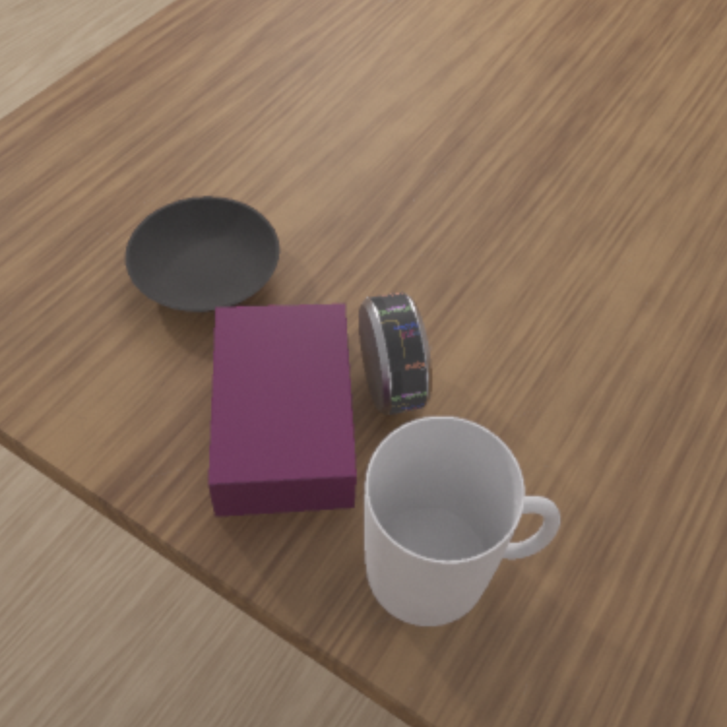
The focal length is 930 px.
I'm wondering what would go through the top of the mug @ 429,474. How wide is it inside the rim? ~8.8 cm
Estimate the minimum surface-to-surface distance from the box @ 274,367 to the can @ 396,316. ~0.9 cm
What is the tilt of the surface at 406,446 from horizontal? ~89°
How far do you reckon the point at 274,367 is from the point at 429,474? ~13.2 cm
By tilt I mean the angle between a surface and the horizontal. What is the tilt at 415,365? ~47°
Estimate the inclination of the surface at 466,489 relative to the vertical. ~3°
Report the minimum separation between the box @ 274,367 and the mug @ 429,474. ~2.0 cm
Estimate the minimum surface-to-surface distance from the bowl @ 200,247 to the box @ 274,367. ~1.7 cm
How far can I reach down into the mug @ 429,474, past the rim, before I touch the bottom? ~11.3 cm
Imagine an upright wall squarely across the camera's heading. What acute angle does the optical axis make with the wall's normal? ~57°
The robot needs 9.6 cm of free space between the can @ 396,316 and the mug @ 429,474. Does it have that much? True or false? False
